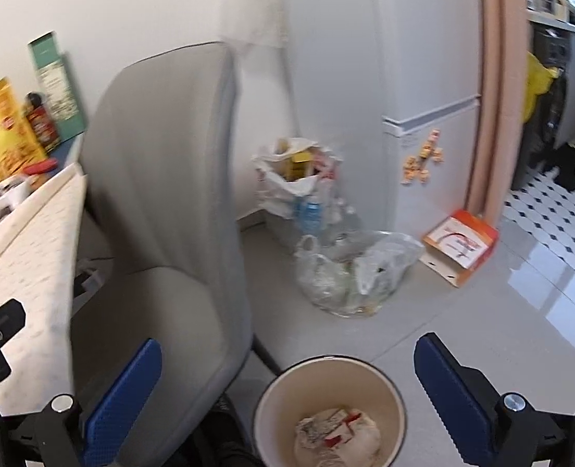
How far is it from the grey chair located at (172, 222) over to the white fridge located at (421, 71)? Round it. Reply in plain English.
Answer: The grey chair located at (172, 222) and the white fridge located at (421, 71) are 71 cm apart.
I need to know which of the orange box located at (460, 245) and the white fridge located at (421, 71) is farther from the camera. Reply in plain English.
Answer: Between the white fridge located at (421, 71) and the orange box located at (460, 245), the one that lies farther from the camera is the orange box.
From where this photo was taken, how far away is the grey chair located at (172, 222)? Round it. Reply in plain English.
Answer: The distance from the camera to the grey chair located at (172, 222) is 63 cm.
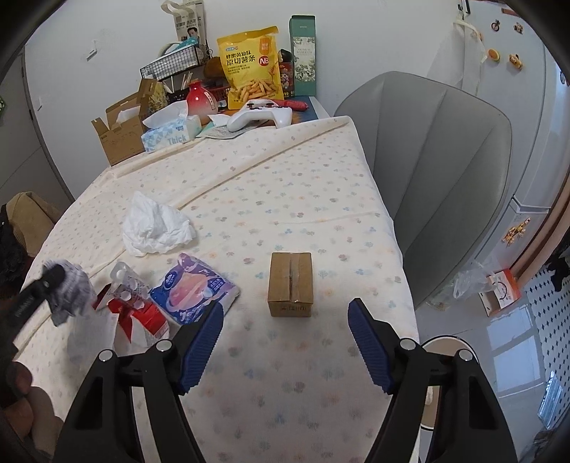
How far is it from the tissue box located at (171, 133) over to the open carton located at (121, 131)? Round it. Reply in plain English.
Answer: The tissue box located at (171, 133) and the open carton located at (121, 131) are 19 cm apart.
I need to know which of the purple tissue packet located at (193, 288) and the crumpled white tissue located at (153, 224) is farther from the camera. Reply in plain English.
Answer: Between the crumpled white tissue located at (153, 224) and the purple tissue packet located at (193, 288), the one that lies farther from the camera is the crumpled white tissue.
From where this photo was taken, how far away is the white game controller located at (260, 113)? Round it. Reply in plain English.
Answer: The distance from the camera to the white game controller located at (260, 113) is 42 cm.
